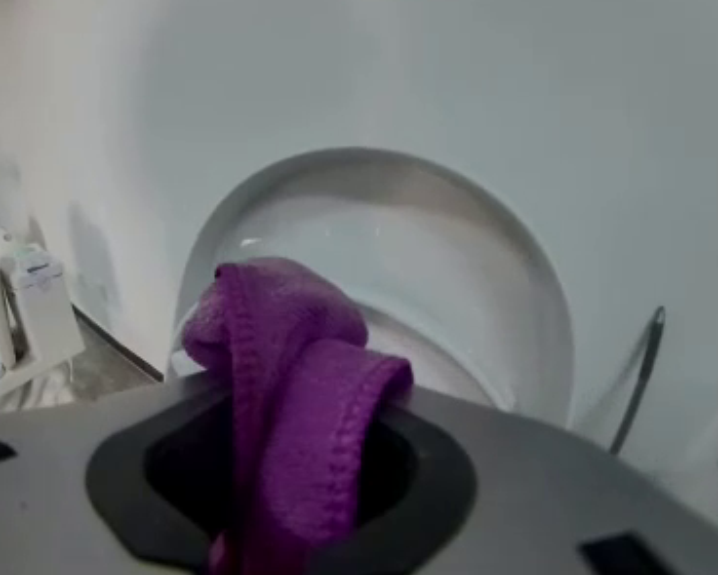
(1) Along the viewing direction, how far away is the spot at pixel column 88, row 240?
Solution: 103.5 cm
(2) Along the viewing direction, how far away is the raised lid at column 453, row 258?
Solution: 23.8 cm
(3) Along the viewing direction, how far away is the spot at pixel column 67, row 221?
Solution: 105.8 cm
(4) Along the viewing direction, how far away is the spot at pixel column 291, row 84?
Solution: 49.1 cm
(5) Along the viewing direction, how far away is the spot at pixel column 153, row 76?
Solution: 57.2 cm
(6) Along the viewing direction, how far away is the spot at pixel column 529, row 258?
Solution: 21.9 cm
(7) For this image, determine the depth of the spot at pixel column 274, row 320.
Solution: 9.3 cm
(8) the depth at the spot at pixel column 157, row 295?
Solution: 95.1 cm
